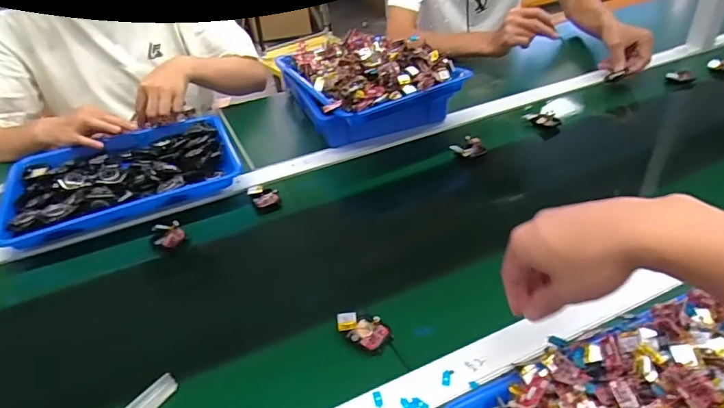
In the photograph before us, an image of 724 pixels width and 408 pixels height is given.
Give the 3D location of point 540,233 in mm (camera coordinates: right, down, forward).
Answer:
(128, 21, 347)

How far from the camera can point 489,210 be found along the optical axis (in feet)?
4.154

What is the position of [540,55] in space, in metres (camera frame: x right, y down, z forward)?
(0.474, -0.395, 1.292)

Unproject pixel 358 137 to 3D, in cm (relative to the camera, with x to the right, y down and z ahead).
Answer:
(-0.6, -10.8, 78.7)

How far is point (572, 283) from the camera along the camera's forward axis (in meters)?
0.336

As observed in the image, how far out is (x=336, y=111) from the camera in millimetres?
720

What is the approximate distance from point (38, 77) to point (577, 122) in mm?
1211

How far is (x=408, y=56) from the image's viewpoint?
76.6 centimetres

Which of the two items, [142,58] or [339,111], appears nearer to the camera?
[339,111]

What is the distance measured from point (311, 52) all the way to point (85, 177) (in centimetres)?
41.2

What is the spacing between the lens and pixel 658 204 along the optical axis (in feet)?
1.001

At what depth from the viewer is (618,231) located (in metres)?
0.302

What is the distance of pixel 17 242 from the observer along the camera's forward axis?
625 mm

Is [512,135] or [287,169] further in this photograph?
[512,135]

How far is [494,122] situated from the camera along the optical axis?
120.5cm

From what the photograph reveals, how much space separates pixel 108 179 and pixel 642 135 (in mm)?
1149

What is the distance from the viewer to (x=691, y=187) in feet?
3.872

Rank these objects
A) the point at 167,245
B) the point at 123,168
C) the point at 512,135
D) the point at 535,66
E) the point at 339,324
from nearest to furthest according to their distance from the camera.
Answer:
1. the point at 339,324
2. the point at 167,245
3. the point at 123,168
4. the point at 512,135
5. the point at 535,66

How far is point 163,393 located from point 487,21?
1.139 m

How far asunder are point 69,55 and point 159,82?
0.241m

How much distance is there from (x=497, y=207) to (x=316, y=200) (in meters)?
0.680

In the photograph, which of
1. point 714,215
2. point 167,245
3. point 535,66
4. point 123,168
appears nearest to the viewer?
point 714,215

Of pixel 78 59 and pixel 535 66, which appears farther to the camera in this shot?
pixel 535 66
